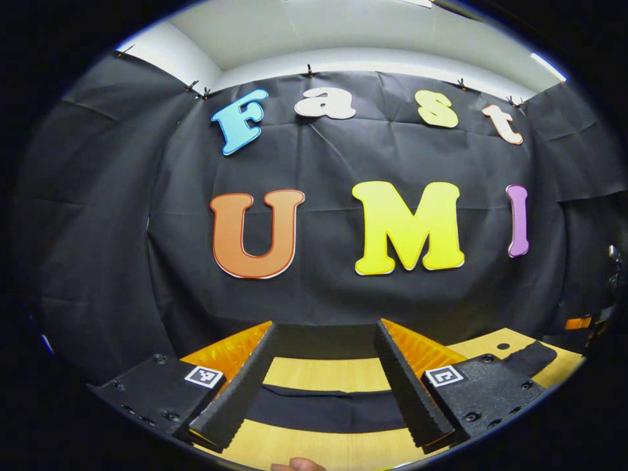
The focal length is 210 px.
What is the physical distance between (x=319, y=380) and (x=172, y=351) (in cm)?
60.0

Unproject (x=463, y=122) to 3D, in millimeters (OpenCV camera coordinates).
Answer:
(604, -545, 577)

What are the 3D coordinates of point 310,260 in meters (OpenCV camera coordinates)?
(-0.010, 0.077, 0.560)

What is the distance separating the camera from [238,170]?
681mm

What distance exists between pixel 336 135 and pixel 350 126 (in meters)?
0.07

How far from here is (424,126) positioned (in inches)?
23.44

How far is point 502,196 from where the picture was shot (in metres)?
0.50

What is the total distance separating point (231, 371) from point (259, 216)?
1.894 feet

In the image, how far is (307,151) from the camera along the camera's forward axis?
0.64 m

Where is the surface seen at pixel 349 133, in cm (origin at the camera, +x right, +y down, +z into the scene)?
(11.4, -39.4, 62.3)

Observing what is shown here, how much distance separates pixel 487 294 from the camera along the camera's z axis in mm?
472

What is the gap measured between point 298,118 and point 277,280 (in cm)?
65.2

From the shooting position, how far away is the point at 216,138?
740 mm

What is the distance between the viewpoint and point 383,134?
24.10 inches

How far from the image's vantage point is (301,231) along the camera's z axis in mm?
583

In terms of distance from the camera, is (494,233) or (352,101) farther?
(352,101)

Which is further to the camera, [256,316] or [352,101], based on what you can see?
[352,101]

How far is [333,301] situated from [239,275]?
0.948 feet

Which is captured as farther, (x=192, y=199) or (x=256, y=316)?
(x=192, y=199)

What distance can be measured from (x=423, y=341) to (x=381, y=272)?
44.8cm

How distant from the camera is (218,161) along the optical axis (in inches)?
28.15
